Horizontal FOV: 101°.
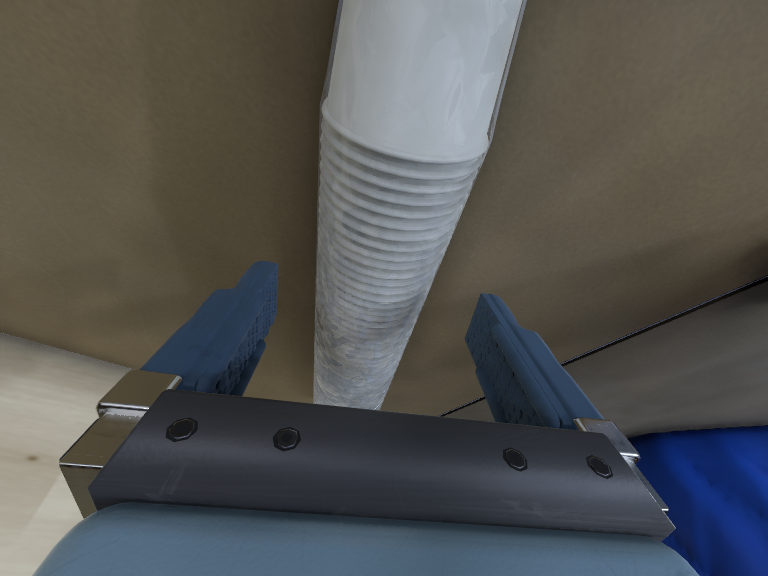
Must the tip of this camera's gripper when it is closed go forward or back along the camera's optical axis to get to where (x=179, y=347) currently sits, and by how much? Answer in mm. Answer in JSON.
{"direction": "back", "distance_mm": 69}

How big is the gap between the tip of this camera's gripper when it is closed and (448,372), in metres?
0.23

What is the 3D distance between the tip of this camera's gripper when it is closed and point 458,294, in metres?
0.12

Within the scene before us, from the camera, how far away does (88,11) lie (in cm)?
13.5

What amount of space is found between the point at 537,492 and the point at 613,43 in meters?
0.18

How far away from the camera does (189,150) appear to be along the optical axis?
17.7 centimetres

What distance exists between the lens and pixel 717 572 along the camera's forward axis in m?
0.36

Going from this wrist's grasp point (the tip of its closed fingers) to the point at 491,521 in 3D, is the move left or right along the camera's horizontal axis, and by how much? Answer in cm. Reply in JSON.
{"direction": "right", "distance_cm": 2.0}

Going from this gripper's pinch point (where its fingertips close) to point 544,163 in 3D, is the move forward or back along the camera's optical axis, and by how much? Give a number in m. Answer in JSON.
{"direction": "forward", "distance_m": 0.023}

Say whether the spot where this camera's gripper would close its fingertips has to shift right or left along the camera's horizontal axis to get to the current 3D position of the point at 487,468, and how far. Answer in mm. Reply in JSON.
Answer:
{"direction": "right", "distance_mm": 22}

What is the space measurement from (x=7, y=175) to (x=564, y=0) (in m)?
0.31

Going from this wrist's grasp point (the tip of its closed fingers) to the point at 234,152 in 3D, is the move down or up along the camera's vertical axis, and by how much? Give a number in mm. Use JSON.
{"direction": "up", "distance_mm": 84}

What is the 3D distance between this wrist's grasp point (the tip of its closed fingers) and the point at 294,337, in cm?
18.4

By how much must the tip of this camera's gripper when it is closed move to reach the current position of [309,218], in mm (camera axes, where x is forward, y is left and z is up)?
(55, 46, 53)

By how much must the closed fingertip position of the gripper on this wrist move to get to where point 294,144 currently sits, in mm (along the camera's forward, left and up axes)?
(20, 46, 86)

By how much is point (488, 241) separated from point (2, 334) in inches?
19.11

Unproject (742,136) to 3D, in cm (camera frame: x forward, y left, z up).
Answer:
(16.3, -18.5, 7.8)

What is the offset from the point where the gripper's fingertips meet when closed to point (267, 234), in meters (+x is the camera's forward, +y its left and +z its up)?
(0.066, 0.078, 0.045)

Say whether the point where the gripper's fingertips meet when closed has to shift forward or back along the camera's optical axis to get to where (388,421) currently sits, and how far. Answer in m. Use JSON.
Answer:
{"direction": "back", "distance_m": 0.090}

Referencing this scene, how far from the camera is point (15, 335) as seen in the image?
32.5cm
